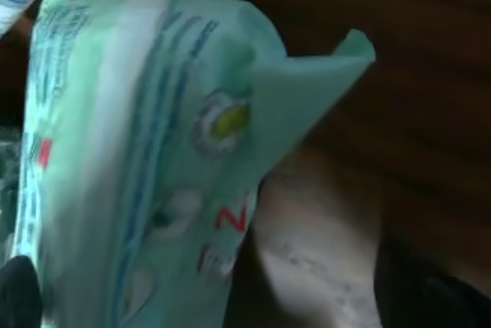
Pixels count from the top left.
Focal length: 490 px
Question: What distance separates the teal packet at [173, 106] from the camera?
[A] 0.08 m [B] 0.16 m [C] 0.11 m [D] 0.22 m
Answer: [A] 0.08 m

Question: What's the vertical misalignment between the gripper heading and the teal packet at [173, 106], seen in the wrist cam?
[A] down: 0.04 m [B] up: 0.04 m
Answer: [B] up: 0.04 m

